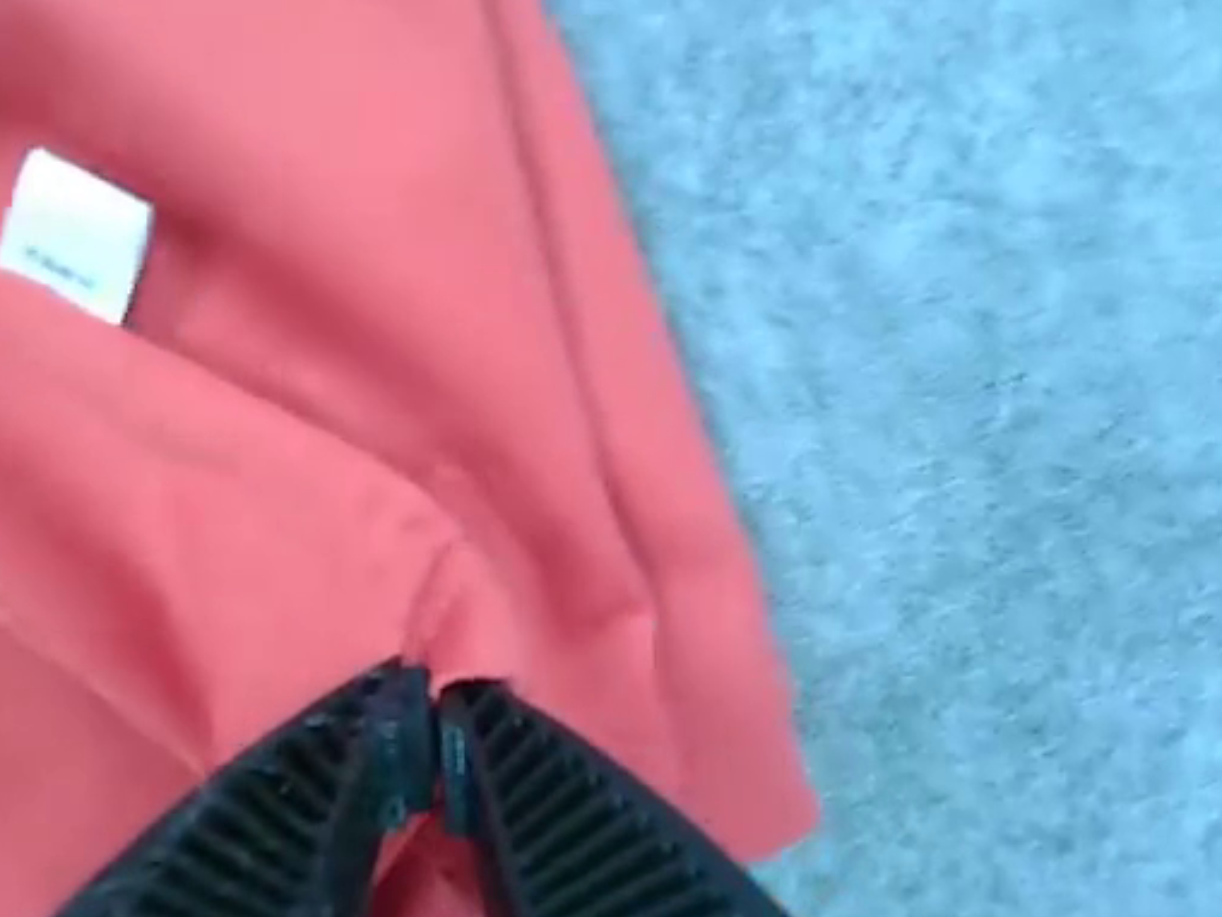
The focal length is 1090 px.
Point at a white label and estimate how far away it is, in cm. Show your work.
Pixel: (70, 232)
Edges: (48, 290), (104, 178)
Span in the image = √((104 − 48)² + (290 − 178)²) = 125 px
True span ≈ 1.6 cm
Distance = focal length × true span ÷ span in the image = 1090 × 1.6 ÷ 125 = 14.0 cm
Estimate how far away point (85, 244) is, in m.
0.136
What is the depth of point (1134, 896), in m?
0.200
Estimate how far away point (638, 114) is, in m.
0.146
